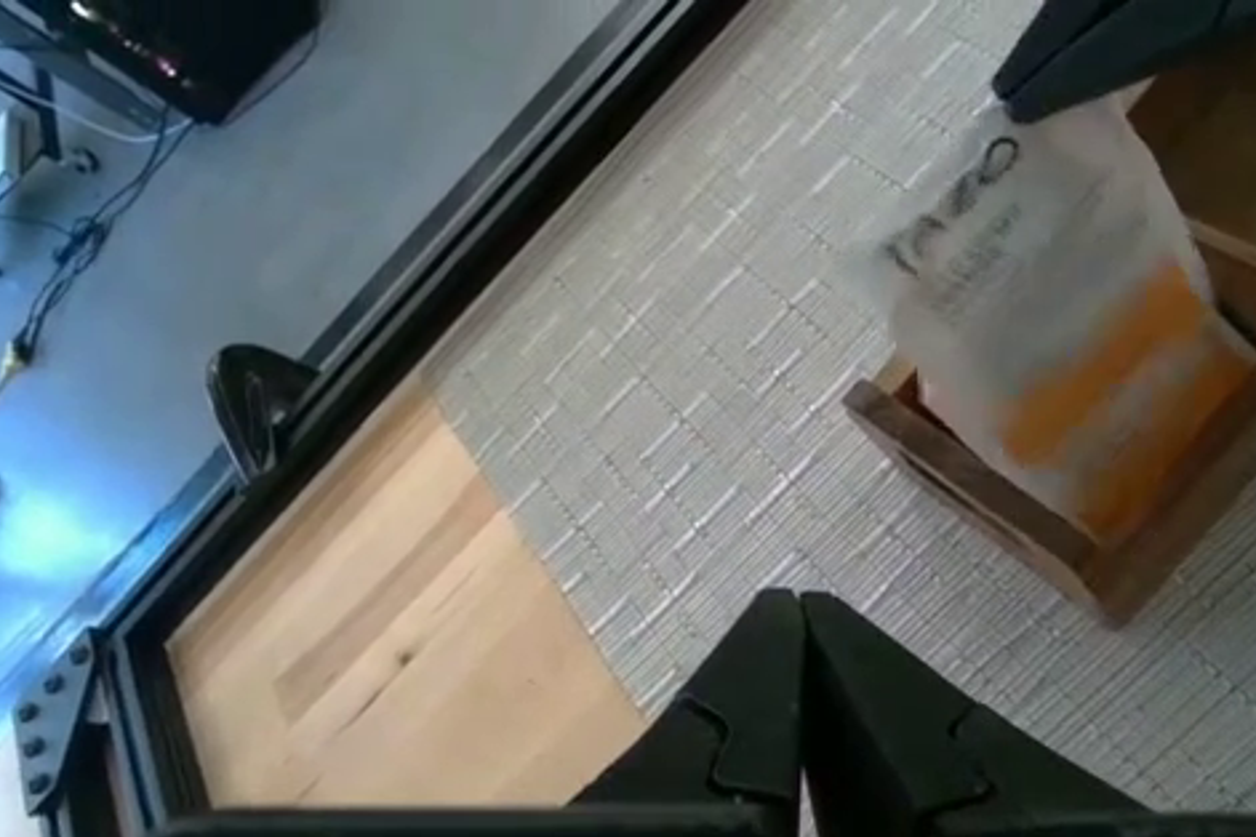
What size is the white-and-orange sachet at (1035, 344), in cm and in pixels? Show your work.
Physical size ≈ 6.5 cm
Edges: (954, 431), (1174, 198)
Size in pixels = sqrt((1174 - 954)^2 + (431 - 198)^2) = 320 px
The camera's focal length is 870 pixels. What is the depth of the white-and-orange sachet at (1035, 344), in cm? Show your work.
Depth = focal length * physical size / size in pixels = 870 * 6.5 / 320 = 17.7 cm
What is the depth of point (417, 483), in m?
0.360
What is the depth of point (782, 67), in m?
0.336
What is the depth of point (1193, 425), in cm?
19.8
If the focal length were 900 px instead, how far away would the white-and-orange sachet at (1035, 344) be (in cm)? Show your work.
Depth = focal length * physical size / size in pixels = 900 * 6.5 / 320 = 18.3 cm
